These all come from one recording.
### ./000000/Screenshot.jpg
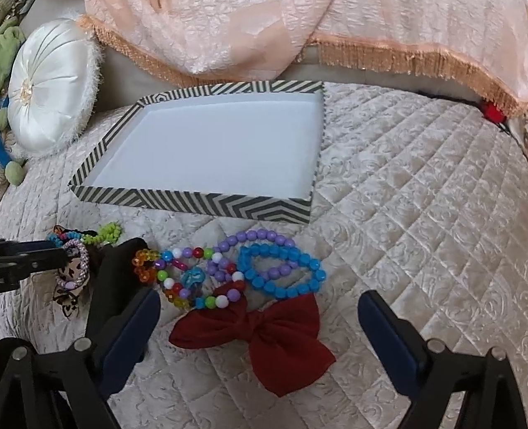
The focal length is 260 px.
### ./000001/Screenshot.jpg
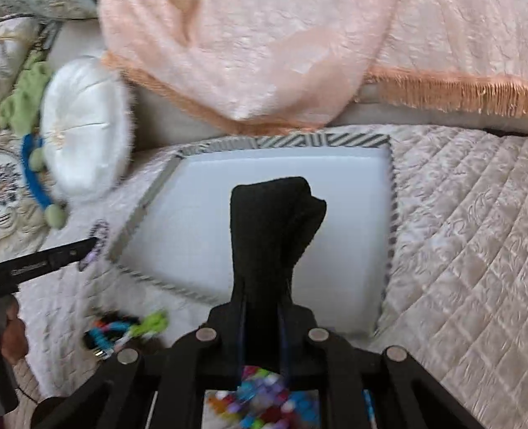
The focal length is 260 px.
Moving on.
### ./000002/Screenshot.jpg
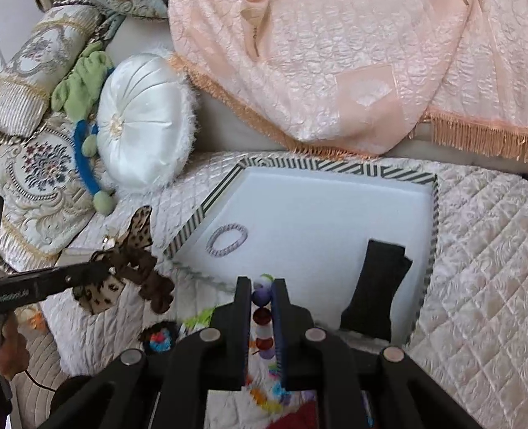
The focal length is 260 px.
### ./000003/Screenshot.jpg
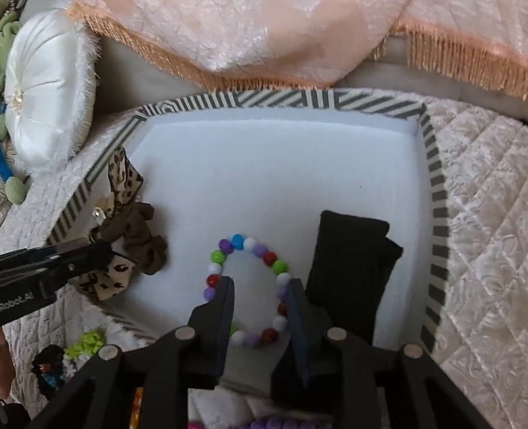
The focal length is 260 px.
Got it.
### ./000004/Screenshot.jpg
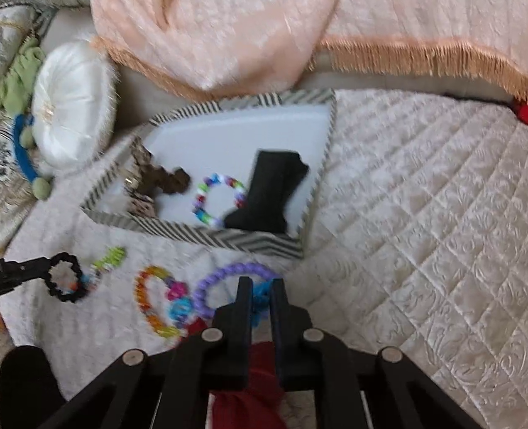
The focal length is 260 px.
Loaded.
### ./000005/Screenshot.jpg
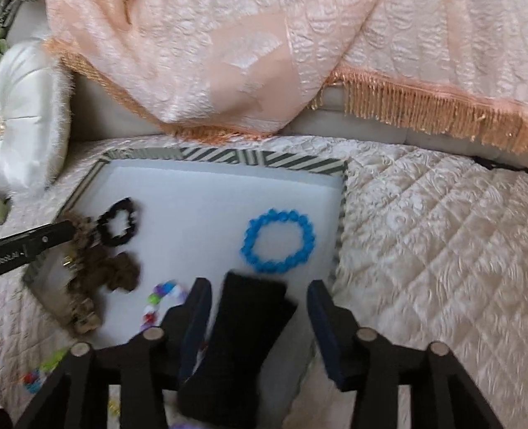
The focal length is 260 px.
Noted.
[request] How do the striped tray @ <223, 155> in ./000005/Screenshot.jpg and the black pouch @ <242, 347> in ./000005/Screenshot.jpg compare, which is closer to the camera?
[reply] the black pouch
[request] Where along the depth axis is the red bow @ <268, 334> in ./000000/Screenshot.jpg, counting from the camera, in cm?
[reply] 15.1 centimeters
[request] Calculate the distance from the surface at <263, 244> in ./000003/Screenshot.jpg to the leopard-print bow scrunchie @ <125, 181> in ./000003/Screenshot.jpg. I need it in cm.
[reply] 14.3 centimeters
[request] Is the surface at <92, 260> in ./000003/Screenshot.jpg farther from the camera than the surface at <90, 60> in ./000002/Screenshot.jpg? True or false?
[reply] false
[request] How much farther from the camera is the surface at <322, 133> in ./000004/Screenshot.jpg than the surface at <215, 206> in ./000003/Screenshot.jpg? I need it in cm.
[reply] 9.3 centimeters
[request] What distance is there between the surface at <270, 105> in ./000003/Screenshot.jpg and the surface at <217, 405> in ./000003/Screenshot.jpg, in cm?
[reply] 25.2 centimeters
